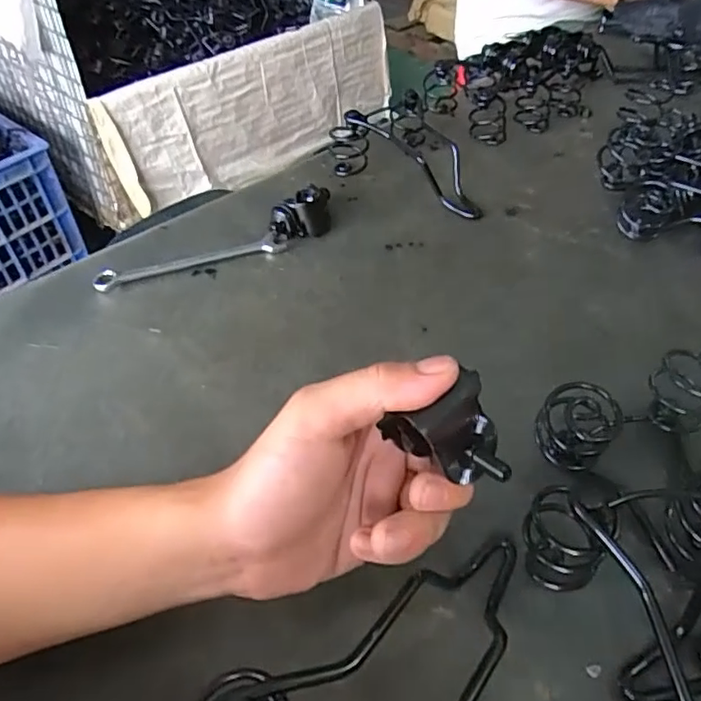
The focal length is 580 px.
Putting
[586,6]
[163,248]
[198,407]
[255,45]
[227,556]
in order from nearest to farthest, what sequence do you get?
[227,556], [198,407], [163,248], [586,6], [255,45]

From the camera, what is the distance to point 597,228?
549mm

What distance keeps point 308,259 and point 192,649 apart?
1.059ft

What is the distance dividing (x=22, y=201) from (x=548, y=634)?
1355 mm

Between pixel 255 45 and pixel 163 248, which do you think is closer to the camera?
pixel 163 248

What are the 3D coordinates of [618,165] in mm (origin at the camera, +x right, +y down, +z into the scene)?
(248, -171, 503)

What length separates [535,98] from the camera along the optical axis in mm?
644

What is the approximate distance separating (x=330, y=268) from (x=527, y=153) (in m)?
0.300

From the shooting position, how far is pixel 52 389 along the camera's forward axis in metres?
0.437

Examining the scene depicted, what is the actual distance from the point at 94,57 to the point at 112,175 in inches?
11.00

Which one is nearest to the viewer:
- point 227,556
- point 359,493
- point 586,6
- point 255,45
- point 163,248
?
point 227,556

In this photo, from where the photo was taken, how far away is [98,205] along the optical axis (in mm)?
1479

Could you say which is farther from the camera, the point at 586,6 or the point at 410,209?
the point at 586,6

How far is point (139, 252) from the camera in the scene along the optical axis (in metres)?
0.527

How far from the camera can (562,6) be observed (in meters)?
1.029

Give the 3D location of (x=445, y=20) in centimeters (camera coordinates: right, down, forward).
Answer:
(40.6, -140.9, 231.5)

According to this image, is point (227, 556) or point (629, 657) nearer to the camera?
point (227, 556)

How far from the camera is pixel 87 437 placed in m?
0.409

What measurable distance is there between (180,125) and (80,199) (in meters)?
0.391

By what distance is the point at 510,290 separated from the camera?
494 mm

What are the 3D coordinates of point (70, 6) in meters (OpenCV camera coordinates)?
(-0.651, -0.805, 1.319)

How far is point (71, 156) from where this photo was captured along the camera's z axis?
1.469m

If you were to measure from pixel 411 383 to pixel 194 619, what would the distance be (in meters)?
0.197
